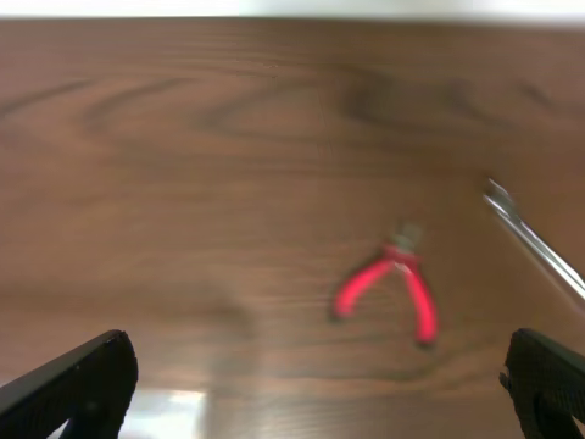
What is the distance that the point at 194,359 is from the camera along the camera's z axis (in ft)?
1.108

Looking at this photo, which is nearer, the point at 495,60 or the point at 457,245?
the point at 457,245

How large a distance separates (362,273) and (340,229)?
43 mm

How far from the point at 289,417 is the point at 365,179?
21.6cm

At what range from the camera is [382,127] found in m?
0.367

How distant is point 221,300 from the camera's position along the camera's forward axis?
1.132 ft

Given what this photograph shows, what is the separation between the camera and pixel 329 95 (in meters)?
0.372

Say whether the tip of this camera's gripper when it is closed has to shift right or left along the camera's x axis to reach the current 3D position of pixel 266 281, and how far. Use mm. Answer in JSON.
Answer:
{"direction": "left", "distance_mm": 27}

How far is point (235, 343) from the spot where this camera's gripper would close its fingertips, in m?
0.261

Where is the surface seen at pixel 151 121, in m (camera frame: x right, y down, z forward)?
(-0.128, -0.090, 0.368)

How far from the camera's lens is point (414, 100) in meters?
0.371

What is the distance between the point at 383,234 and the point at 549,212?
15.9 cm

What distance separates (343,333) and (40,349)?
25.4 centimetres

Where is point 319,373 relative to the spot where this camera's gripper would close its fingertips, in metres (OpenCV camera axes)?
(0.019, 0.097, 0.241)

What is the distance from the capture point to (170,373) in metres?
0.336

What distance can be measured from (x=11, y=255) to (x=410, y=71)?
397mm

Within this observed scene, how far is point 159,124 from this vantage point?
36.8 cm

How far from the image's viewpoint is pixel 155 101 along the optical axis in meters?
0.371

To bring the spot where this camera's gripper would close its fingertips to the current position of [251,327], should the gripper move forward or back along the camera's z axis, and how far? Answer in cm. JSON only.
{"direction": "forward", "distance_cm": 24.7}

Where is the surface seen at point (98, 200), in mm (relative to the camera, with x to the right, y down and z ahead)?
(-171, -17, 358)

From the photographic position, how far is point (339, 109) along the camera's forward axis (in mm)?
370

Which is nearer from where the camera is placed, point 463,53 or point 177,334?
point 177,334

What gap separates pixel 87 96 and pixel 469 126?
35.9 centimetres

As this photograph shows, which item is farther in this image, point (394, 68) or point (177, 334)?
point (394, 68)

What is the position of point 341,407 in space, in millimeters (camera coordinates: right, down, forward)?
(42, 159, 331)
